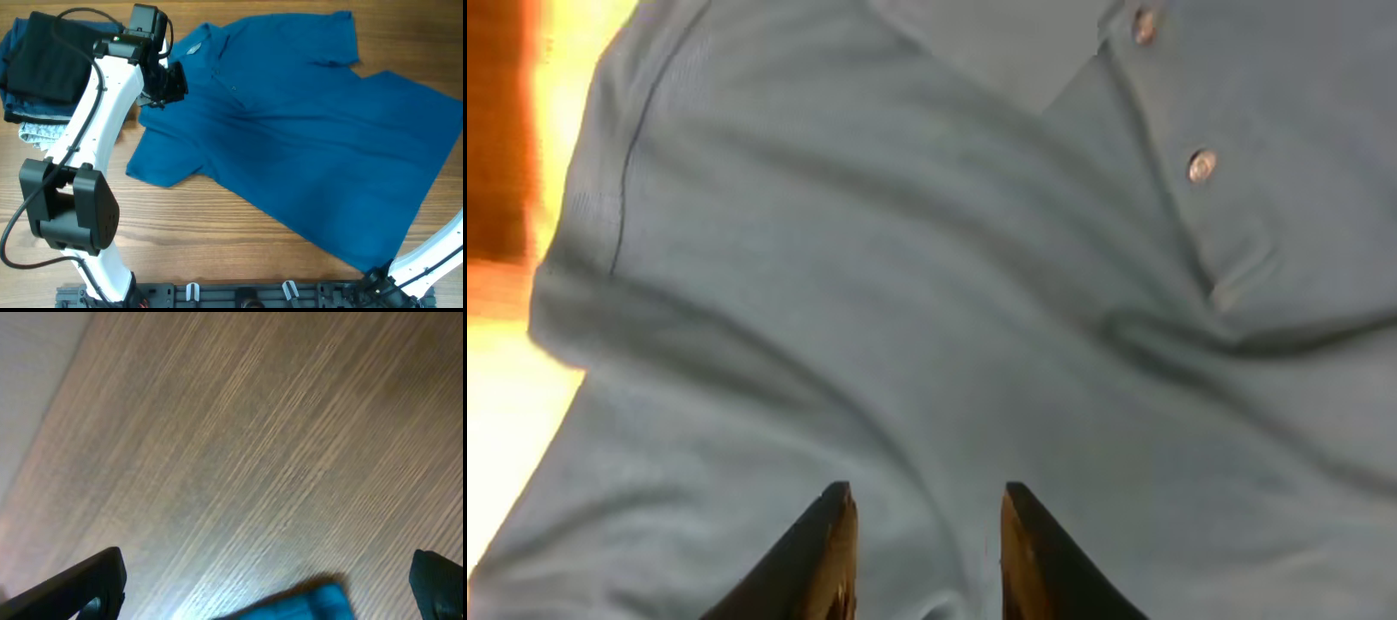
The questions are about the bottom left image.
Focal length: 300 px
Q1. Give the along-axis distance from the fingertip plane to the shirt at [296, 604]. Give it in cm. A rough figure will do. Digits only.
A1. 7

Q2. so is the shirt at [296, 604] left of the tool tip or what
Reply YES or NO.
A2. NO

